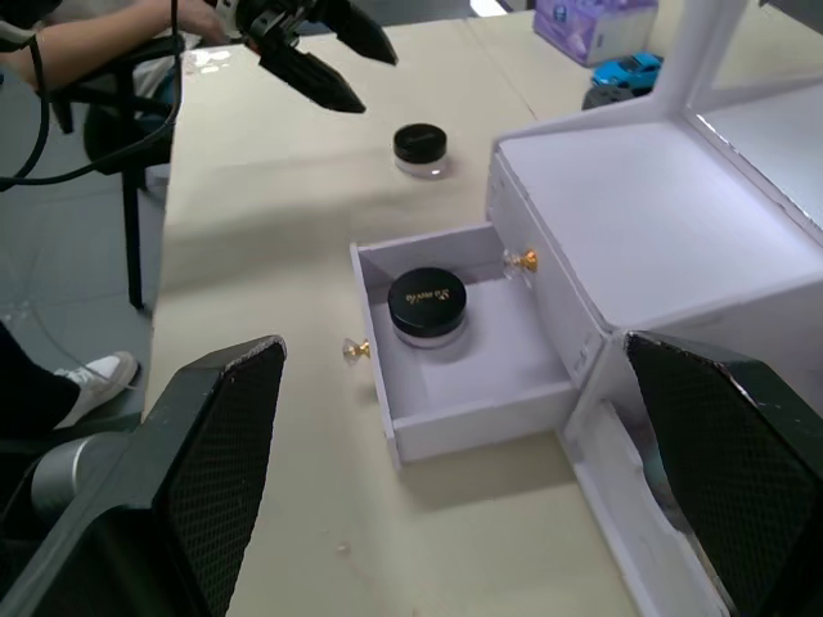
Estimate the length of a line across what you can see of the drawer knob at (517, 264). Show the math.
Actual size ~ 1.8 cm
Endpoints: (505, 265), (537, 263)
Apparent size = sqrt((537 - 505)**2 + (265 - 263)**2) = 32 px
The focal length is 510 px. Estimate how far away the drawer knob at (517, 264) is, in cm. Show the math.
Depth = focal length * actual size / apparent size = 510 * 1.8 / 32 = 28.7 cm
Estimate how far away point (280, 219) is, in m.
0.452
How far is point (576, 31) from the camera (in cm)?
62.2
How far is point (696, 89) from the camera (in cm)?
32.1
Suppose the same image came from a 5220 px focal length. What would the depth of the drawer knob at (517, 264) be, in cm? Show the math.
Depth = focal length * actual size / apparent size = 5220 * 1.8 / 32 = 293.6 cm
